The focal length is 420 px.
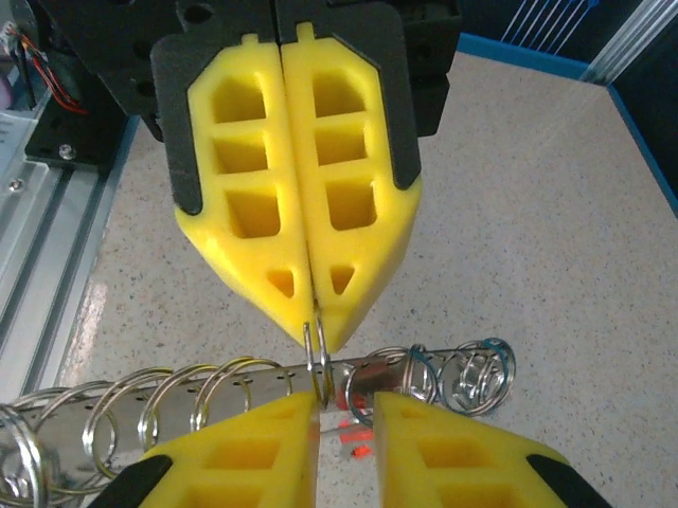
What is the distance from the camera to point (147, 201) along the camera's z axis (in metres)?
0.380

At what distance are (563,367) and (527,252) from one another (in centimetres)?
13.2

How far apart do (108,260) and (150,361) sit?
9.6cm

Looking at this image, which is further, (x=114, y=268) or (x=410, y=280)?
(x=410, y=280)

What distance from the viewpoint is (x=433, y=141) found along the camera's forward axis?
526 mm

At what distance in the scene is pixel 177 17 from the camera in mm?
96

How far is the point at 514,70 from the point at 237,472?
0.760 metres

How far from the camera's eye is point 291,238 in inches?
3.24

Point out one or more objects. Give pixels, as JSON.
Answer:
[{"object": "keyring", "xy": [315, 344]}]

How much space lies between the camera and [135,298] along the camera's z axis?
333 mm

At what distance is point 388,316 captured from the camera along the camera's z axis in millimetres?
383

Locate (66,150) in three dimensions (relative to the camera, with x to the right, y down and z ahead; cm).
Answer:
(-24.6, -9.7, 36.8)

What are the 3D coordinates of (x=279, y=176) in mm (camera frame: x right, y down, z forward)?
(-12, -16, 83)

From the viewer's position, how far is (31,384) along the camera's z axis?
284mm

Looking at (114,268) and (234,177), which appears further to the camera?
(114,268)

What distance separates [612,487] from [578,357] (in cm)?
11.5

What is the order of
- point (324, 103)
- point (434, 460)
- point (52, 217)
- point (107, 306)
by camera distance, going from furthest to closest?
point (52, 217), point (107, 306), point (324, 103), point (434, 460)

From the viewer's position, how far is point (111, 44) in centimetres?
9.9
